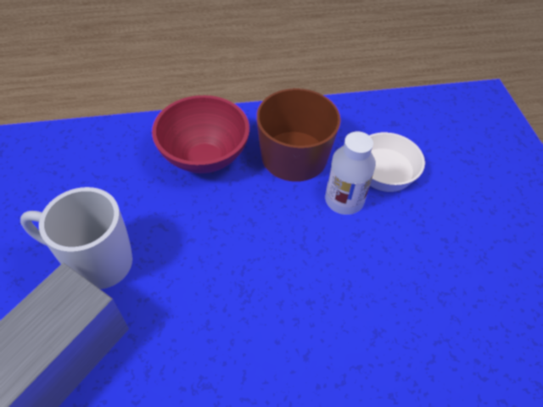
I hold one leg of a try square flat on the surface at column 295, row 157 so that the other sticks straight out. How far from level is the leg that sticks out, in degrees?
6

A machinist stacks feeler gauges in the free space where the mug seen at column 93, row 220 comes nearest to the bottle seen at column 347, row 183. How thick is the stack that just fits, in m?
0.233

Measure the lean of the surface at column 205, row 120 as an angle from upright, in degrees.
37

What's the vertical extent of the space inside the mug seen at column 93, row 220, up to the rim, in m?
0.081

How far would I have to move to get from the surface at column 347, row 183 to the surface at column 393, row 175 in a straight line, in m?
0.109

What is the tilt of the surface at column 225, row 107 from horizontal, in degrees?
76

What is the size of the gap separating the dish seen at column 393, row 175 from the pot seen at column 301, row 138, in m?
0.031

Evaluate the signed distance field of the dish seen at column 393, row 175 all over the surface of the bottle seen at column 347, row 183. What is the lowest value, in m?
0.007

